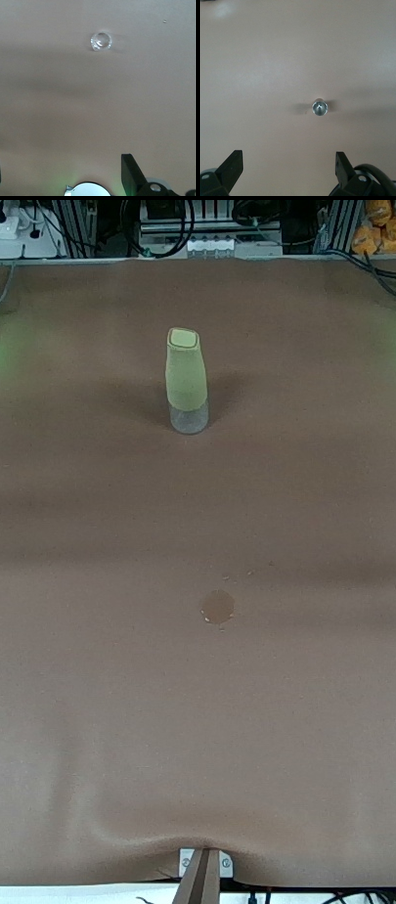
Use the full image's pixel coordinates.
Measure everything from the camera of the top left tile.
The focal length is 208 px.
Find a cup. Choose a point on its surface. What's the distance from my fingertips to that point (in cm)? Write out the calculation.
Where the fingertips would meet: pixel (61, 157), depth: about 16.4 cm
Cup: pixel (101, 40), depth: about 57.6 cm
Forward = object depth - fingertip depth = 57.6 - 16.4 = 41.2 cm
Right of the fingertips: about 8.4 cm
Down from the fingertips: about -17.6 cm
Distance = sqrt(forward^2 + right^2 + down^2) = sqrt(41.2^2 + 8.4^2 + (-17.6)^2) = 45.6 cm
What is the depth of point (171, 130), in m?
0.609
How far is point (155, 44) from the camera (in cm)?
55.3
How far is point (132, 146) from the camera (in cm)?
64.7
